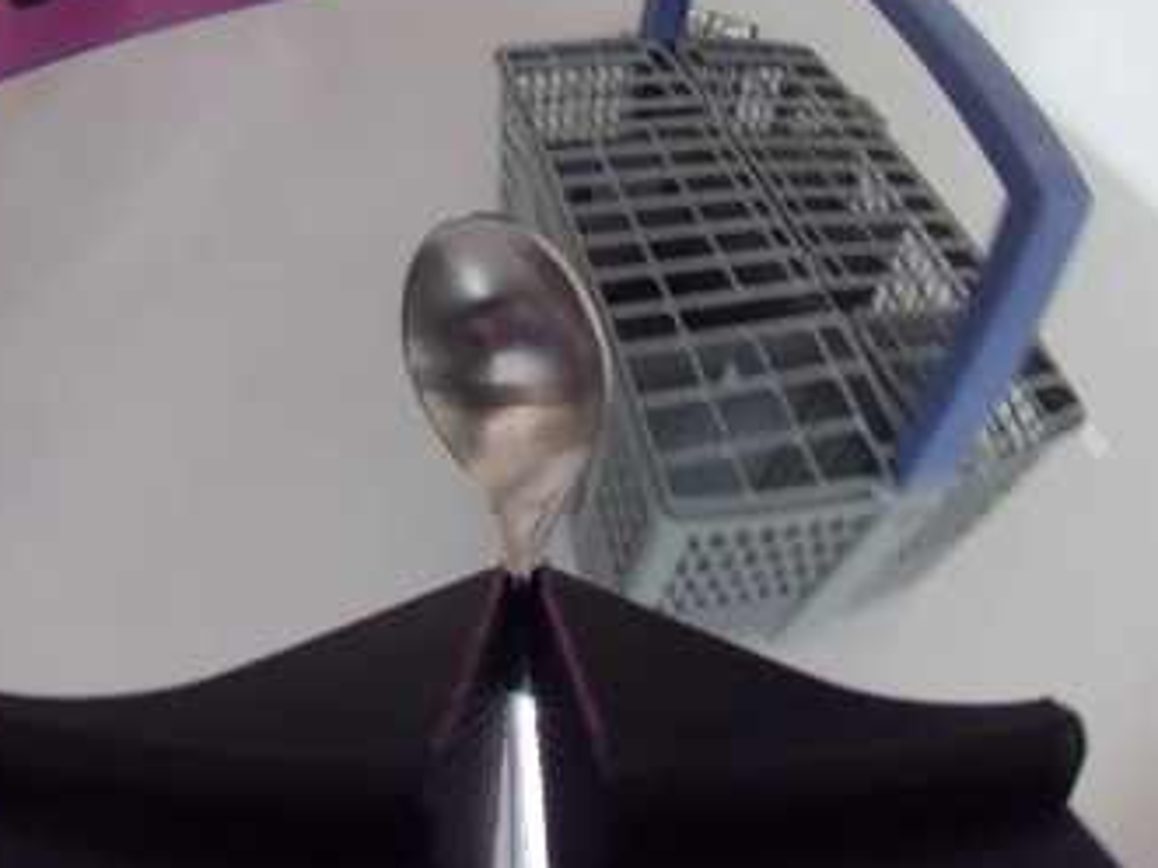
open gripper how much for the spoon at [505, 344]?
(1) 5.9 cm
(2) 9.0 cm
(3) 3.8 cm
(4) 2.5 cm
(4) 2.5 cm
